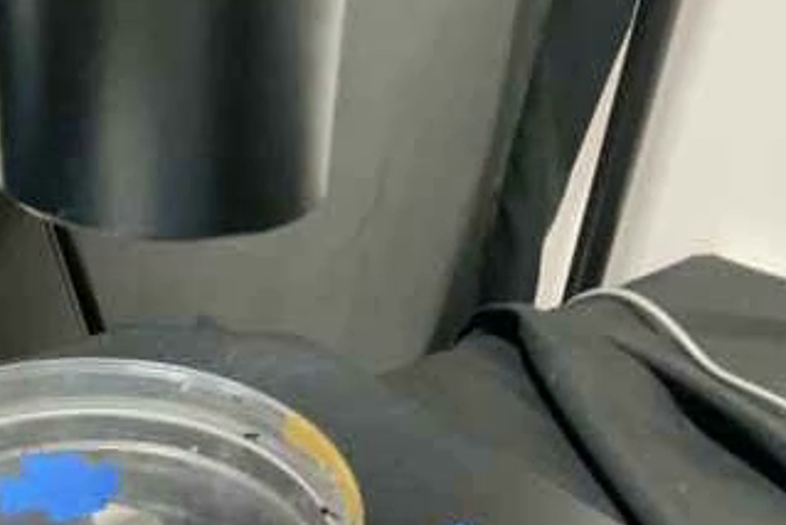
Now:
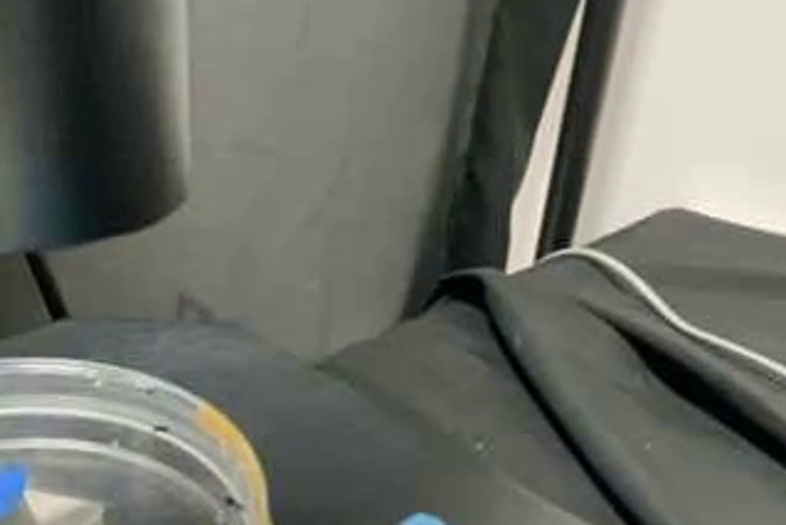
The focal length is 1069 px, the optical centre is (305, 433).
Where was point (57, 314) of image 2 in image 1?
[94, 327]
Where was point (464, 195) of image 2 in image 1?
[496, 231]
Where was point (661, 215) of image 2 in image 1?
[693, 260]
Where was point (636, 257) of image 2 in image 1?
[669, 300]
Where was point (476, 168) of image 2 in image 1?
[508, 205]
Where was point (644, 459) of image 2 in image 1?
[678, 501]
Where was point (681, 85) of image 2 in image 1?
[718, 132]
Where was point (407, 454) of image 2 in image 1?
[485, 476]
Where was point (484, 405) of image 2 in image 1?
[516, 439]
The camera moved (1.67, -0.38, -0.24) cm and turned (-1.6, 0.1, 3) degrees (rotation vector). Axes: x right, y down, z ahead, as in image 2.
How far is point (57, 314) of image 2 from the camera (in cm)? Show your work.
Match in image 1: (94, 327)
Lens distortion: small
Corrected for the turn = (94, 327) rotated by (1.6, -0.1, -3) degrees = (85, 308)
Shift in x = 85 - 57 = 28 px
Pixels from centre = 85 - 305 = -220 px
Depth = (focal length * move right - pixels from centre * move ahead) / shift = (1069 * 1.67 - (-220) * (-0.24)) / 28 = (1785.23 - 52.8) / 28 = 1732.43 / 28 = 61.9 cm
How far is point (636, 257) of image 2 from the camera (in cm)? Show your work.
Match in image 1: (669, 300)
Lens distortion: small
Corrected for the turn = (669, 300) rotated by (1.6, -0.1, -3) degrees = (660, 251)
Shift in x = 660 - 636 = 24 px
Pixels from centre = 660 - 305 = 355 px
Depth = (focal length * move right - pixels from centre * move ahead) / shift = (1069 * 1.67 - 355 * (-0.24)) / 24 = (1785.23 - (-85.2)) / 24 = 1870.43 / 24 = 77.9 cm
